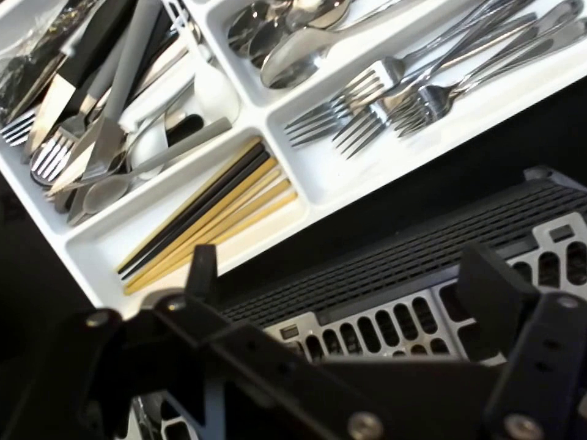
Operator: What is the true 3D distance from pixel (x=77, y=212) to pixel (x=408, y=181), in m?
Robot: Somewhere around 0.30 m.
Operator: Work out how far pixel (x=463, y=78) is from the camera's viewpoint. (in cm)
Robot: Close to 38 cm.
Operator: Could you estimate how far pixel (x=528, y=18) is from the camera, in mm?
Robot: That's 368 mm.
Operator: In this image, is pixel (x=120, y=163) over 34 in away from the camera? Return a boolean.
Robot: false
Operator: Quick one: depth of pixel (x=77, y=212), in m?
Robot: Its depth is about 0.40 m.
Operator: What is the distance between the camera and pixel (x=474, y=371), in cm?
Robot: 10 cm from the camera.
